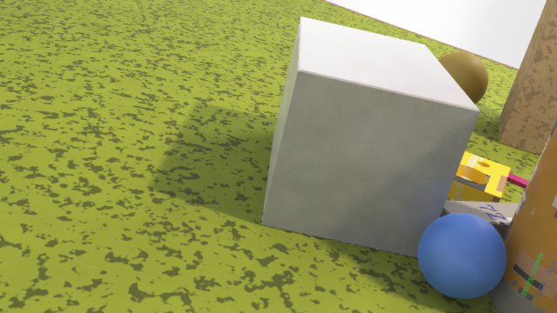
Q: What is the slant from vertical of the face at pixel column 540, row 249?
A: Approximately 0 degrees.
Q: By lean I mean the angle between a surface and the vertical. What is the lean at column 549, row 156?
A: Approximately 0 degrees.
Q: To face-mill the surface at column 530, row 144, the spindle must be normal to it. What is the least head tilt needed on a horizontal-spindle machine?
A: Approximately 0 degrees.
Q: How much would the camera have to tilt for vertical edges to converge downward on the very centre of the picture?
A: Approximately 66 degrees.
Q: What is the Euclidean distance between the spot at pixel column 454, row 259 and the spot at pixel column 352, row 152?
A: Approximately 2.6 inches.
